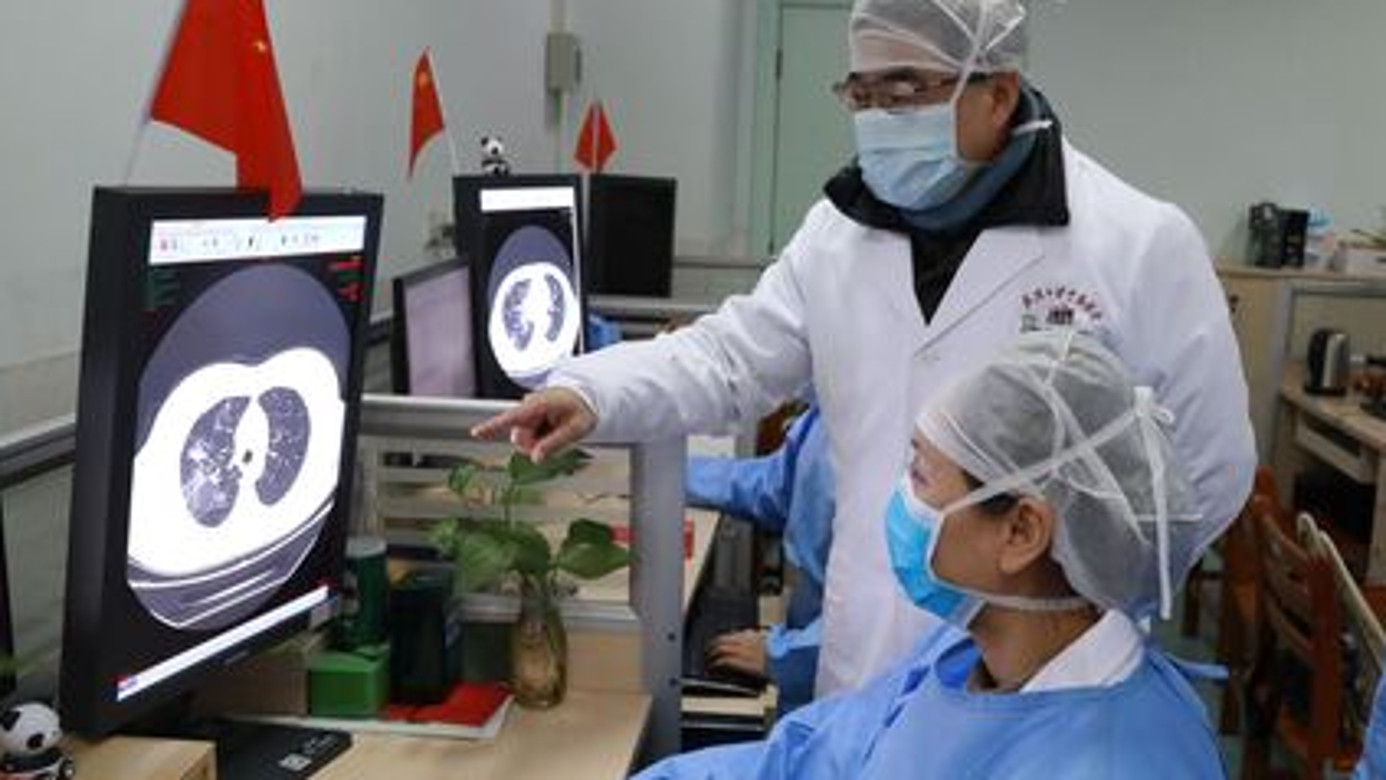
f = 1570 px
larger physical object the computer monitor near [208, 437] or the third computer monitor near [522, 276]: The computer monitor.
